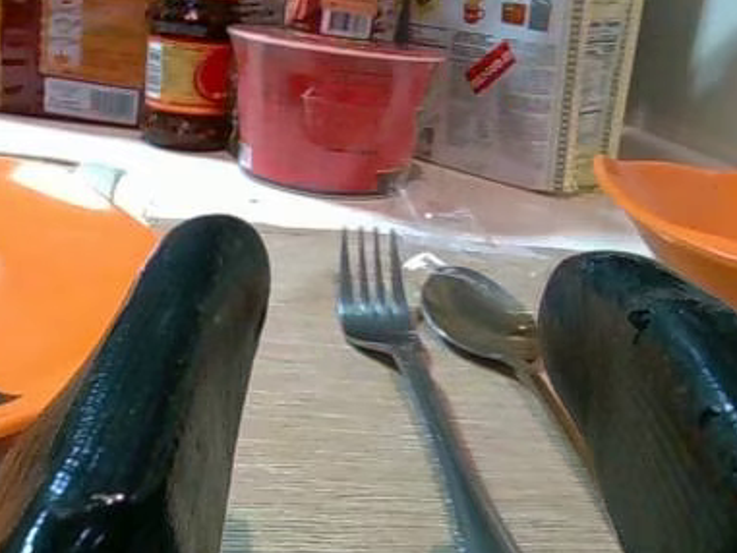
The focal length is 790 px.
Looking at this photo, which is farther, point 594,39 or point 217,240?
point 594,39

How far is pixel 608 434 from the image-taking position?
0.293 ft

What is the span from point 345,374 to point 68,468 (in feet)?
0.62

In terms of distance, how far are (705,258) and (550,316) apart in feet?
0.48

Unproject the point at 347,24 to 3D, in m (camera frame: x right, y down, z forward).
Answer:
(-0.013, -0.150, 0.454)

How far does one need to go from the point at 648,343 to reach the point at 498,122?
47.1 centimetres

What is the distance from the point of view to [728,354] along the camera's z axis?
70mm

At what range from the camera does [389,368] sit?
0.25m

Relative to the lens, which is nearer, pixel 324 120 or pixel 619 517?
pixel 619 517

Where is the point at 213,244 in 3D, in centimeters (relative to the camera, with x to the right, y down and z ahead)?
(-1.8, -0.4, 9.1)

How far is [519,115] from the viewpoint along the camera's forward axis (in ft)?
1.69

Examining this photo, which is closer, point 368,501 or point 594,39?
point 368,501

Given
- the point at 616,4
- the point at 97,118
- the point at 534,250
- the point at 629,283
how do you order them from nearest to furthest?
the point at 629,283
the point at 534,250
the point at 616,4
the point at 97,118

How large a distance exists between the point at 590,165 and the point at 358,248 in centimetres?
29.4

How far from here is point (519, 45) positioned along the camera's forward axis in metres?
0.50

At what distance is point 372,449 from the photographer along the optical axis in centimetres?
20.8

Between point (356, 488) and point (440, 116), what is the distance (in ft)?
1.34

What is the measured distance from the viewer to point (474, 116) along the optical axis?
1.771ft

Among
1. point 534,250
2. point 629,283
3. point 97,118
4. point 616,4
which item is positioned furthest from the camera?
point 97,118

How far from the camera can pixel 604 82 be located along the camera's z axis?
518 millimetres

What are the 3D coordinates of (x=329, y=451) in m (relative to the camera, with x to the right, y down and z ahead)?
(-0.010, 0.045, 0.205)

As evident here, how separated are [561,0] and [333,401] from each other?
1.122ft

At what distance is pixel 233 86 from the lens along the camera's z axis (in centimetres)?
51.9
